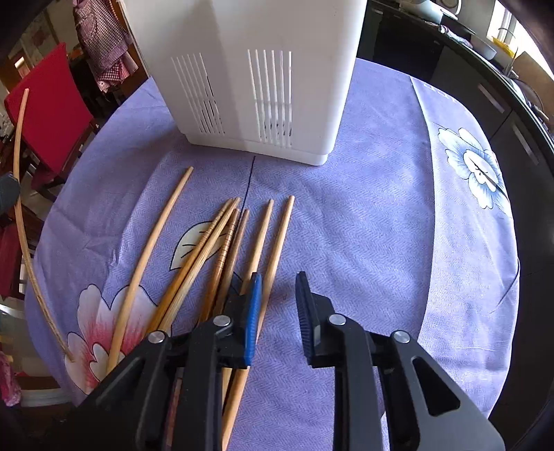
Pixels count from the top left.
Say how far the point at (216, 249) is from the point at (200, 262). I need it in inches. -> 0.6 in
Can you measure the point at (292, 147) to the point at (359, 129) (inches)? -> 3.4 in
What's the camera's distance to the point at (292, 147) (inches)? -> 5.8 in
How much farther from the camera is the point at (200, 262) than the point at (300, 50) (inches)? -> 2.4 in
